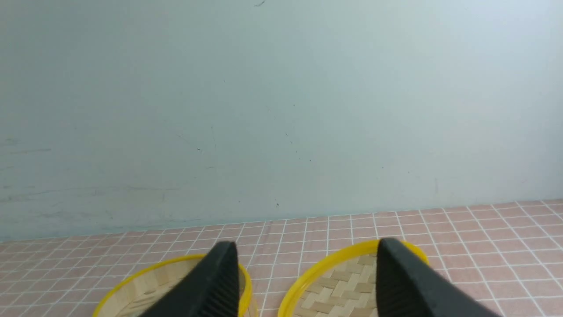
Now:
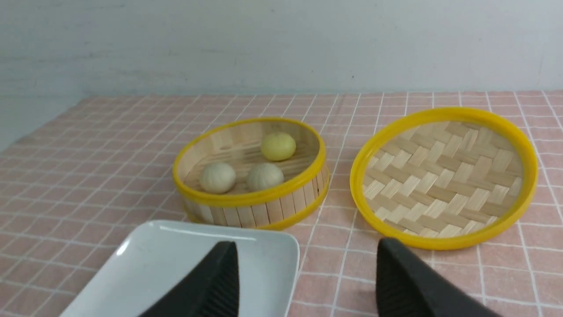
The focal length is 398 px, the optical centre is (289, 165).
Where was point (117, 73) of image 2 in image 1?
[37, 217]
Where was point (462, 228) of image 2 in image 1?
out of view
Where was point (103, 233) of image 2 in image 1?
out of view
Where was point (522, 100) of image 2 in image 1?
[427, 218]
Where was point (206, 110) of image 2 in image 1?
[132, 249]
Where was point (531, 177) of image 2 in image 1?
hidden
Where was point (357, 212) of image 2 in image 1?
out of view
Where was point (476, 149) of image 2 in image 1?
hidden
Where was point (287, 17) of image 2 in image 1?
[212, 156]
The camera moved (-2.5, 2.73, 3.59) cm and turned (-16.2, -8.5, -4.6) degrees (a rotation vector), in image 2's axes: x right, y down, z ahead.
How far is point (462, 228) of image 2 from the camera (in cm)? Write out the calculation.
Match in image 1: out of view, so can't triangulate
Estimated depth: about 45.0 cm
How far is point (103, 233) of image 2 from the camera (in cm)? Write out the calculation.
Match in image 1: out of view, so can't triangulate
Estimated depth: about 57.8 cm
